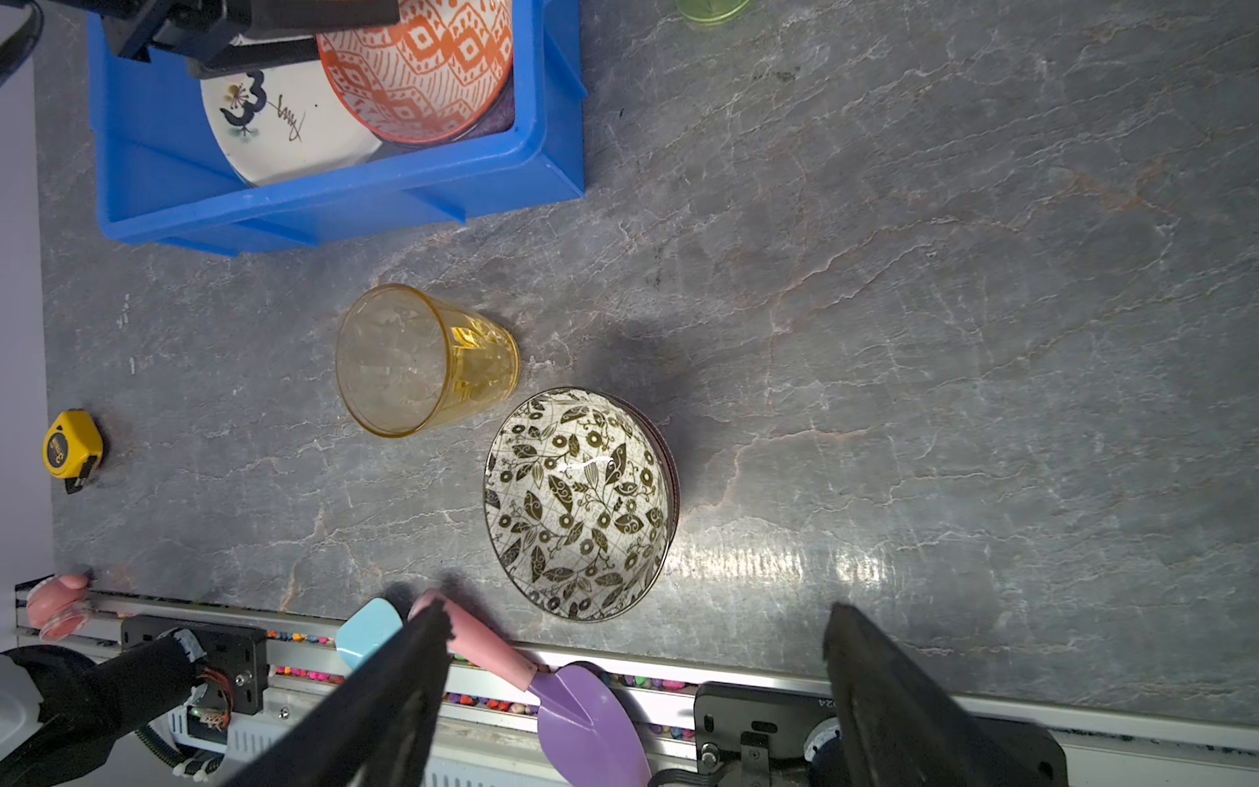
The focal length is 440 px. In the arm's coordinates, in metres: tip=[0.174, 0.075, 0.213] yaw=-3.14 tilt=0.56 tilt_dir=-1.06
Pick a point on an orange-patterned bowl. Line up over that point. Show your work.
Orange-patterned bowl: at (417, 77)
Going straight down, the gripper lands at: (723, 466)
Gap right in the image ≈ -0.187 m
Gap up in the image ≈ 0.234 m
Image right, in the arm's axes = (cos(yaw), sin(yaw)) = (cos(-3.14), sin(-3.14)) = (-1.000, -0.002)
Image up, in the arm's axes = (-sin(yaw), cos(yaw)) = (0.002, -1.000)
Move = gap right · image right + gap up · image up = -0.187 · (-1.000, -0.002) + 0.234 · (0.002, -1.000) = (0.187, -0.234) m
New position = tip + move = (0.174, 0.075) + (0.187, -0.234) = (0.361, -0.159) m
Length of the move = √(0.187² + (-0.234)²) = 0.300 m
Lined up already (within 0.02 m)? 0.300 ≥ 0.02, so no
